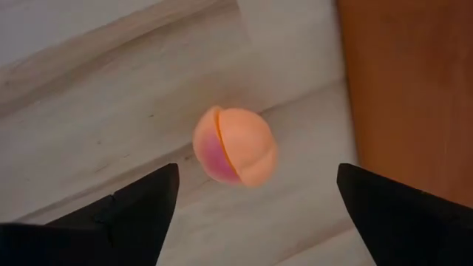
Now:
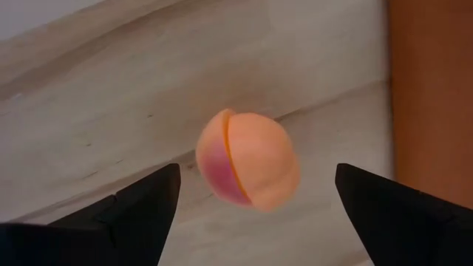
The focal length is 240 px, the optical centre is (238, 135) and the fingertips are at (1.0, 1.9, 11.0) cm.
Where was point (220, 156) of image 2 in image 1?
[214, 143]
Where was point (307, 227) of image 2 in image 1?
[289, 206]
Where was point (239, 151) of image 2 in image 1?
[229, 138]
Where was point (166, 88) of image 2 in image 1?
[164, 92]
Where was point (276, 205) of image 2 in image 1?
[261, 182]
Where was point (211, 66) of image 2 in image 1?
[201, 72]
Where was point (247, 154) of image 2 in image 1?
[236, 141]
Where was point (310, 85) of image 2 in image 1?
[282, 84]
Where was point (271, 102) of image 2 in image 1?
[251, 100]
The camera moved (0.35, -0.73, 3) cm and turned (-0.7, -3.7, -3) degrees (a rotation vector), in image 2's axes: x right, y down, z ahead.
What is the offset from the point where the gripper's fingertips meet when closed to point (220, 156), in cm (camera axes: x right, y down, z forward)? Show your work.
In image 1: (214, 143)
Lens distortion: small
Corrected for the turn = (214, 143) rotated by (0.7, 3.7, 3) degrees = (229, 139)
Parallax in y = 139 - 156 = -17 px
Pixels from centre = 139 - 135 = 4 px
Depth = (focal length * move down - pixels from centre * move ahead) / parallax = (240 * (-0.73) - 4 * 3) / (-17) = (-175.2 - 12) / (-17) = -187.2 / (-17) = 11.0 cm
Right of the camera = (x - centre x) * depth / focal length = (220 - 238) * 11.0 / 240 = -0.8 cm
Down from the camera = (y - centre y) * depth / focal length = (156 - 135) * 11.0 / 240 = 1.0 cm
From the fingertips = (right, down, depth) - fingertips = (-0.8, 1.0, 11.0) - (1.0, 1.9, 11.0) = (-1.8, -0.9, 0.0) cm
If I closed now, would that point be between the fingertips? yes
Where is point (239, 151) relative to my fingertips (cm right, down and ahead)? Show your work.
In image 1: (229, 138)
Lens distortion: small
Corrected for the turn = (229, 138) rotated by (0.7, 3.7, 3) degrees = (244, 135)
Parallax in y = 135 - 151 = -16 px
Pixels from centre = 135 - 135 = 0 px
Depth = (focal length * move down - pixels from centre * move ahead) / parallax = (240 * (-0.73) - 0 * 3) / (-16) = (-175.2 - 0) / (-16) = -175.2 / (-16) = 10.9 cm
Right of the camera = (x - centre x) * depth / focal length = (239 - 238) * 10.9 / 240 = 0.0 cm
Down from the camera = (y - centre y) * depth / focal length = (151 - 135) * 10.9 / 240 = 0.7 cm
From the fingertips = (right, down, depth) - fingertips = (0.0, 0.7, 10.9) - (1.0, 1.9, 11.0) = (-1.0, -1.2, -0.1) cm
If I closed now, would that point be between the fingertips? maybe
